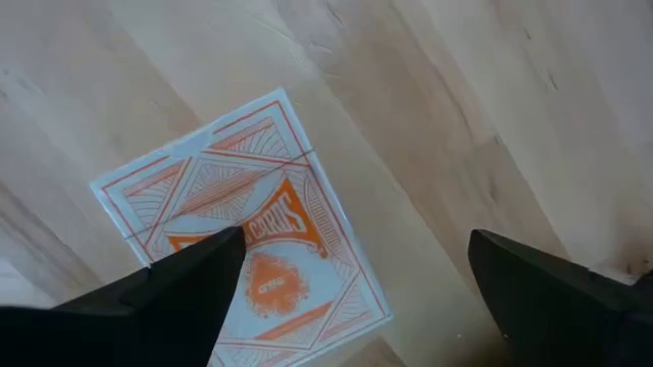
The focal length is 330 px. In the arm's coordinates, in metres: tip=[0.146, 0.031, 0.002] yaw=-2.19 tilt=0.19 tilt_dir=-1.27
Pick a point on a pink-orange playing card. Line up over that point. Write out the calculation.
Pink-orange playing card: pixel (237, 174)
Where the gripper would land: (348, 224)
Gap right in the image ~ -0.040 m
Gap up in the image ~ 0.020 m
Image right, in the arm's axes = (cos(yaw), sin(yaw)) = (cos(-2.19), sin(-2.19)) = (-0.580, -0.814)
Image up, in the arm's axes = (-sin(yaw), cos(yaw)) = (0.814, -0.580)
Move = gap right * image right + gap up * image up = -0.040 * (-0.580, -0.814) + 0.020 * (0.814, -0.580) = (0.039, 0.021) m
Target = tip + move = (0.146, 0.031) + (0.039, 0.021) = (0.185, 0.052) m
Distance to move = sqrt(0.039**2 + 0.021**2) = 0.044 m
Lined up to begin with (within 0.02 m)? 0.044 >= 0.02, so no
